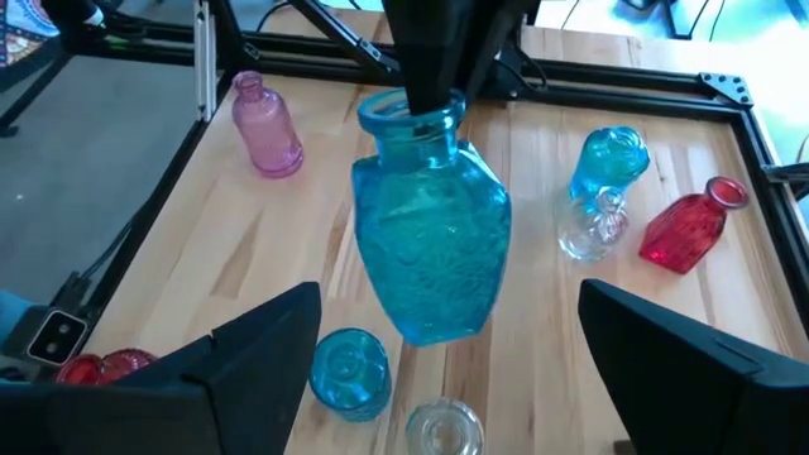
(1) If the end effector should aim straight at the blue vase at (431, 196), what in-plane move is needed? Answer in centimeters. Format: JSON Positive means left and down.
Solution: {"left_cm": 0.4, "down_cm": -1.1}
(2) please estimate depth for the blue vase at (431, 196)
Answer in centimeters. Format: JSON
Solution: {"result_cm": 15.8}
